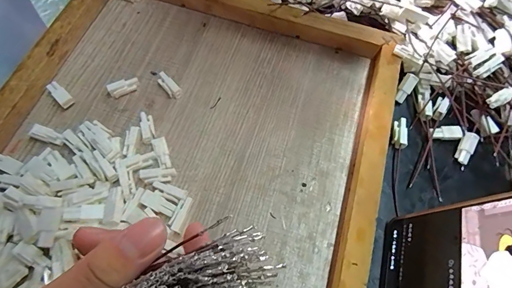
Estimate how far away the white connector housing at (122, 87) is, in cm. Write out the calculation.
Endpoints: (108, 92), (138, 80)
Real span ~ 2.8 cm
Span in pixels = sqrt((138 - 108)**2 + (92 - 80)**2) = 32 px
Focal length ~ 320 px
Distance = focal length * real span / span in pixels = 320 * 2.8 / 32 = 28.0 cm
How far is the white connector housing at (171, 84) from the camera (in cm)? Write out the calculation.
Endpoints: (158, 72), (179, 97)
Real span ~ 2.8 cm
Span in pixels = sqrt((179 - 158)**2 + (97 - 72)**2) = 33 px
Distance = focal length * real span / span in pixels = 320 * 2.8 / 33 = 27.2 cm
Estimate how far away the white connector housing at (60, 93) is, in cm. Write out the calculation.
Endpoints: (50, 83), (70, 105)
Real span ~ 2.5 cm
Span in pixels = sqrt((70 - 50)**2 + (105 - 83)**2) = 30 px
Distance = focal length * real span / span in pixels = 320 * 2.5 / 30 = 26.7 cm
